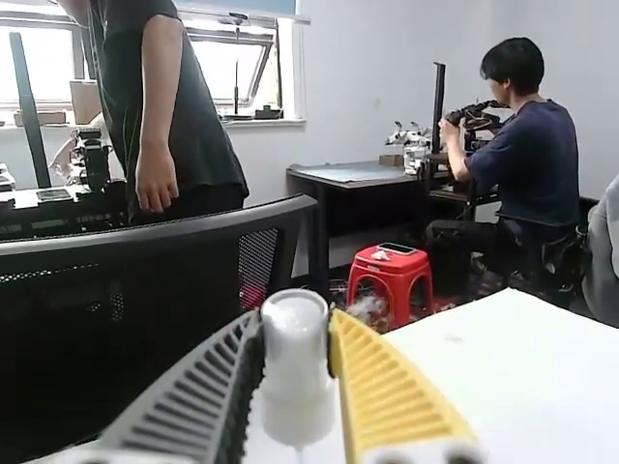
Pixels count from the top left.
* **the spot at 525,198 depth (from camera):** 1686 millimeters
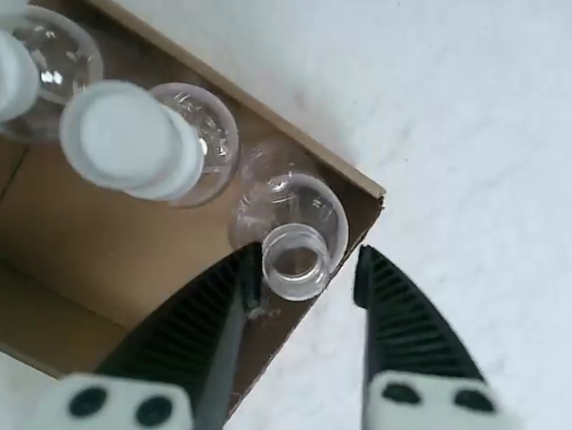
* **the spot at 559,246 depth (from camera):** 234 millimeters
